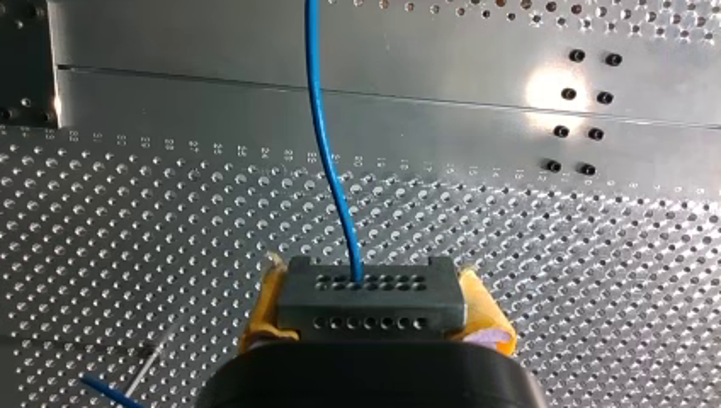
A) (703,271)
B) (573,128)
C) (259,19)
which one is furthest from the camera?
(703,271)

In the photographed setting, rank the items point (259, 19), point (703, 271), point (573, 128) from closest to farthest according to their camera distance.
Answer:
point (259, 19) < point (573, 128) < point (703, 271)

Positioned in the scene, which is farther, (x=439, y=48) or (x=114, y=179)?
(x=114, y=179)

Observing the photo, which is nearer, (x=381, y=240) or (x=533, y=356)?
(x=381, y=240)

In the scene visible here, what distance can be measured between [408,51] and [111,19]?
0.769 feet

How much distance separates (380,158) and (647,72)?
227 mm

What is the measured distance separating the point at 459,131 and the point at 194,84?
22.2 cm

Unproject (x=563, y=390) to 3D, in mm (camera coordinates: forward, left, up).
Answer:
(512, -200, -171)

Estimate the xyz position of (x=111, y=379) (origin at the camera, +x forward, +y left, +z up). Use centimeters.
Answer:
(50.3, 24.6, -15.8)

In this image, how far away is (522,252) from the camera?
1.526 feet

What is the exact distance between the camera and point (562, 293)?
1.575 ft

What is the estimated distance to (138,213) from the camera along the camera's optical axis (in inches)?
17.74

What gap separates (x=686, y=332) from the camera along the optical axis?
1.618 ft

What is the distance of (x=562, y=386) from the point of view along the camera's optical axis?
511mm

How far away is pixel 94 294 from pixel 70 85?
18.8cm

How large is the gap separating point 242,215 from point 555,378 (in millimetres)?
342

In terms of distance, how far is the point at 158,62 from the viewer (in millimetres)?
411

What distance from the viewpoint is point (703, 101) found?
42.4 cm

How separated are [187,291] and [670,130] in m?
0.45

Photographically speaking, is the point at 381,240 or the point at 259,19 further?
the point at 381,240

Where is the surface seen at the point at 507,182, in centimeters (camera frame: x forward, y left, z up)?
(44.5, -12.6, 3.1)

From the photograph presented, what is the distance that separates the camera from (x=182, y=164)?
43.7 cm

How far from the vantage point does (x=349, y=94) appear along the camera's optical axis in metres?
0.42
